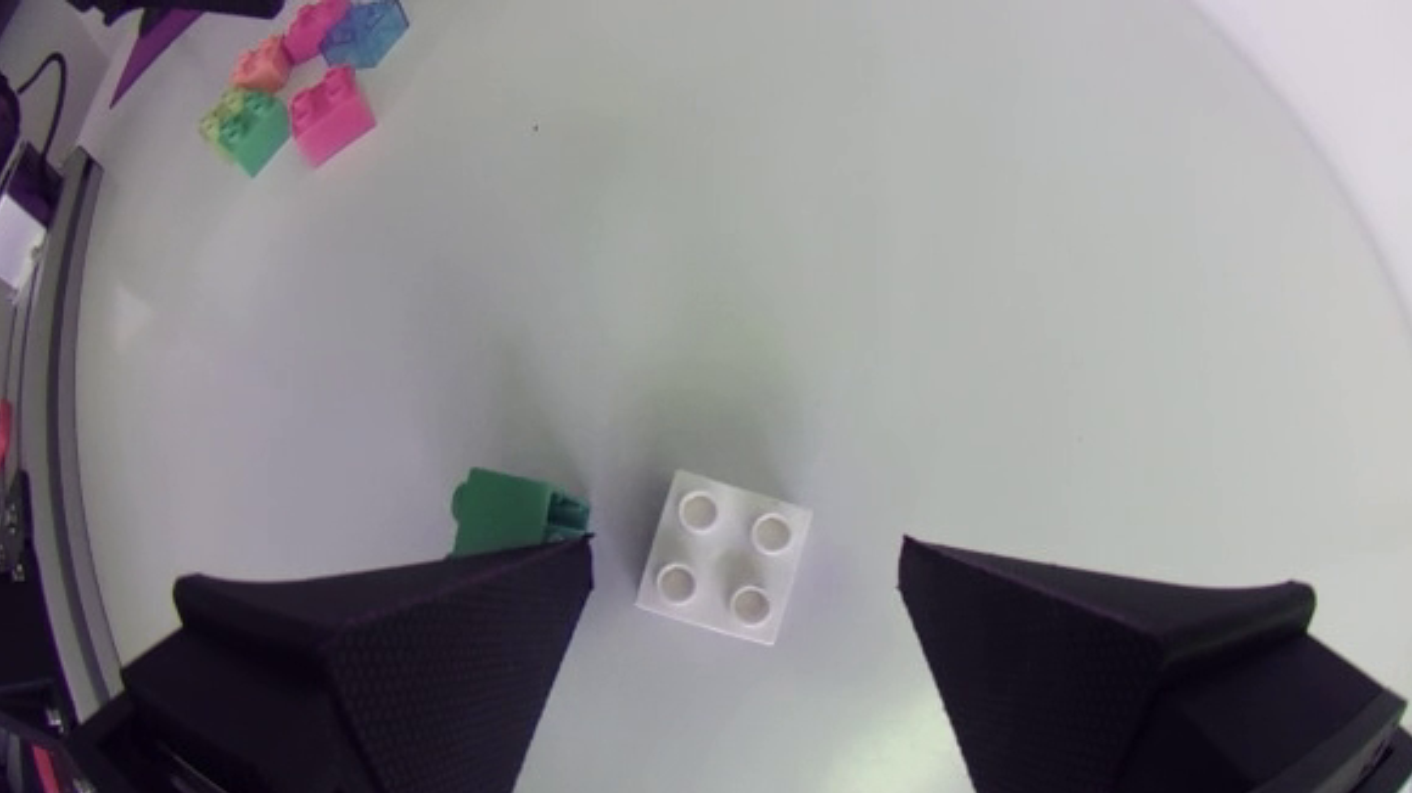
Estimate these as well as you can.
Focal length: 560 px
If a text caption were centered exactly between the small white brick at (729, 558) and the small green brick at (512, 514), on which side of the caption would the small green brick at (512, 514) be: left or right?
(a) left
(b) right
a

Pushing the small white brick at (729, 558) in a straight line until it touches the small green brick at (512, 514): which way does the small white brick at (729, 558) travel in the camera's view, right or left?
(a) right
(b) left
b

